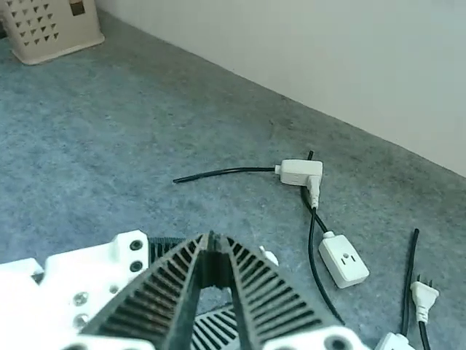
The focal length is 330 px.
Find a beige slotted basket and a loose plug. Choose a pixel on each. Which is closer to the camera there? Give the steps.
Beige slotted basket: pixel (51, 25), depth ≈ 52.7 cm
Loose plug: pixel (424, 295), depth ≈ 31.5 cm
Depths: 31.5 < 52.7
Closer: loose plug
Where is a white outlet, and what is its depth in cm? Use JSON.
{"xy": [300, 171], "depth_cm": 38.8}
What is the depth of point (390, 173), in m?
0.432
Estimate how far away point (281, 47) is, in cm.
51.1
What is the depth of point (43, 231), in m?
0.341
